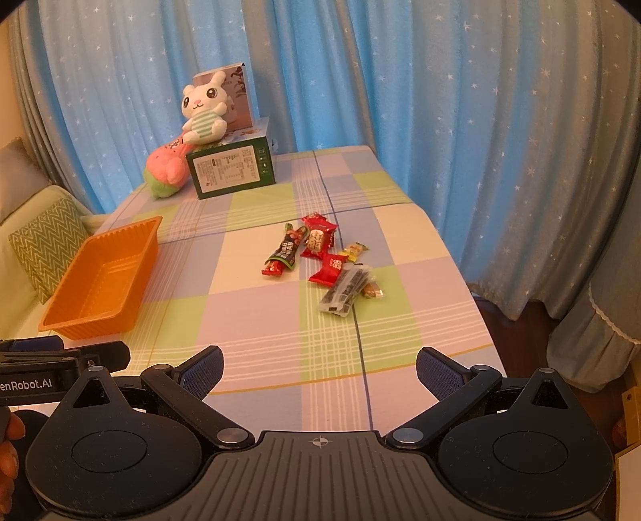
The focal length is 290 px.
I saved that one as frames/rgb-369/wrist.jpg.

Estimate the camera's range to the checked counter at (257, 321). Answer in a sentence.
In camera coordinates, the checked counter at (257, 321) has a depth of 0.410m.
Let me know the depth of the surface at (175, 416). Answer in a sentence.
The estimated depth of the surface at (175, 416) from the camera is 0.064m.
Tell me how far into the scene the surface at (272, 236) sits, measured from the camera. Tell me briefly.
Measured from the camera, the surface at (272, 236) is 0.556m away.
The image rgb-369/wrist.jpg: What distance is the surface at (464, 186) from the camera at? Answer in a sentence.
Along the camera's viewing axis, the surface at (464, 186) is 0.966m out.
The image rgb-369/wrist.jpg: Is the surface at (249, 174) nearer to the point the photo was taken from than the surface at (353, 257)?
no
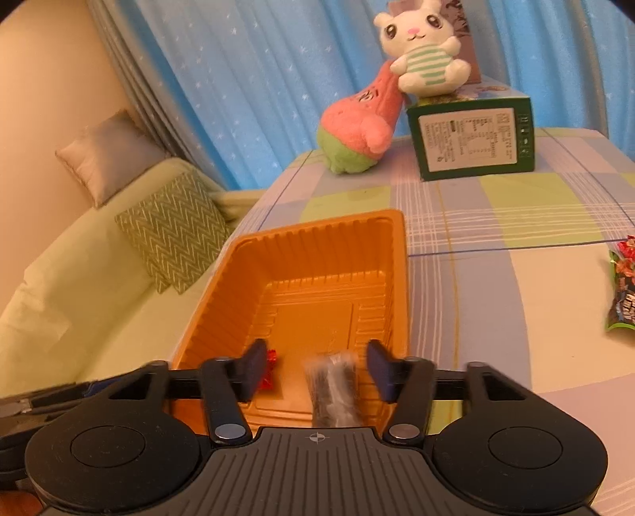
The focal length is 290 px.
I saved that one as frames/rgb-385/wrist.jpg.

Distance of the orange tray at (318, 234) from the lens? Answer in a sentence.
The range from the camera to the orange tray at (318, 234) is 0.343m.
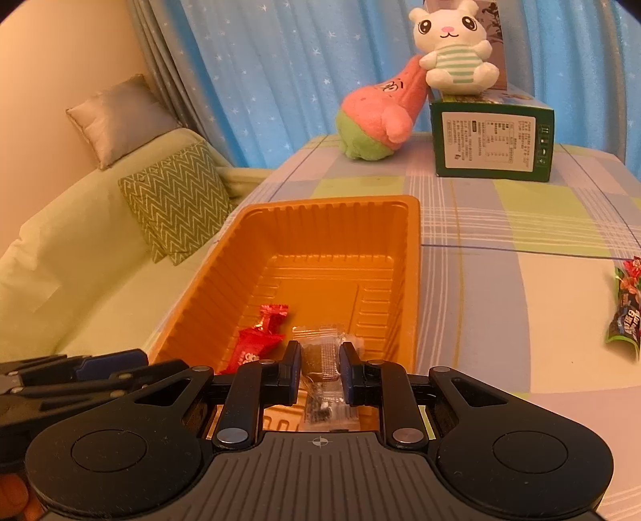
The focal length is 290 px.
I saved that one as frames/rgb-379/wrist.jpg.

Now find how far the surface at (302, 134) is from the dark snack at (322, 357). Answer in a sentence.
As the crow flies, the dark snack at (322, 357) to the surface at (302, 134) is 1.102m.
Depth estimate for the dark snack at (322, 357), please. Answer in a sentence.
By my estimate, the dark snack at (322, 357) is 0.137m from the camera.
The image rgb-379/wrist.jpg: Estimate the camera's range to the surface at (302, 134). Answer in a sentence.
The surface at (302, 134) has a depth from the camera of 1.068m.
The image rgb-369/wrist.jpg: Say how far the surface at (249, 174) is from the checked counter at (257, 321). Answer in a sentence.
The distance separating the surface at (249, 174) and the checked counter at (257, 321) is roughly 0.431m.
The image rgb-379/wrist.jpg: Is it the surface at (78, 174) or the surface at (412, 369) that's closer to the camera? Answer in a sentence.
The surface at (78, 174) and the surface at (412, 369) differ in depth, and the closer of them is the surface at (412, 369).
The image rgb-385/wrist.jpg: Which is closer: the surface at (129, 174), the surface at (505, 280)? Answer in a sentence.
Between the surface at (129, 174) and the surface at (505, 280), the lens is nearest to the surface at (505, 280).
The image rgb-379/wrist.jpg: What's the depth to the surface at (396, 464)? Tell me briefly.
Measured from the camera, the surface at (396, 464) is 0.048m away.
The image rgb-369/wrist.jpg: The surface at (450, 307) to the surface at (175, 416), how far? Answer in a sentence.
distance from the surface at (450, 307) to the surface at (175, 416) is roughly 0.386m
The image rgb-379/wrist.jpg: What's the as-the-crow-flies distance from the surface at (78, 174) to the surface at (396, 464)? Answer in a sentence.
The 3D distance between the surface at (78, 174) and the surface at (396, 464) comes to 1.539m.
